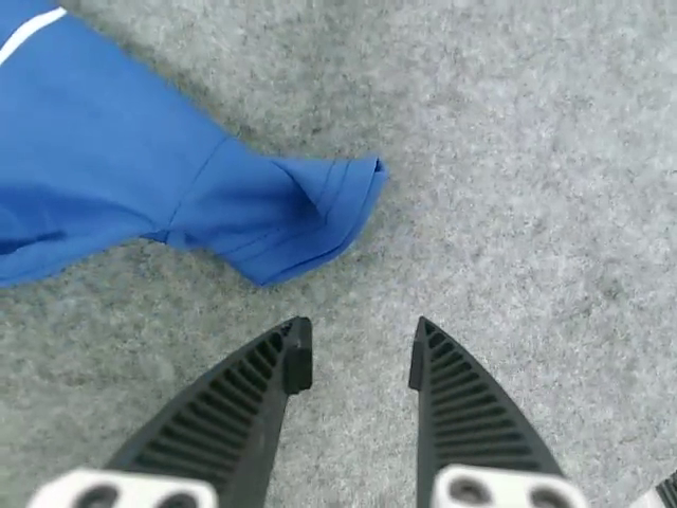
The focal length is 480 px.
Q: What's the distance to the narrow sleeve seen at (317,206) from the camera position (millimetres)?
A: 181 millimetres
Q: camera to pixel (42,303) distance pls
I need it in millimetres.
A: 182 millimetres
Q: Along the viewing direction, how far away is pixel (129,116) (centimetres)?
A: 15.6 centimetres
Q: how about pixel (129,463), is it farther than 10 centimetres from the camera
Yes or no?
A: no
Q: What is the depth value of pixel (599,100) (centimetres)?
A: 25.8 centimetres
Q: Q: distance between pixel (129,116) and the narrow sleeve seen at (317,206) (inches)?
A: 2.7 inches
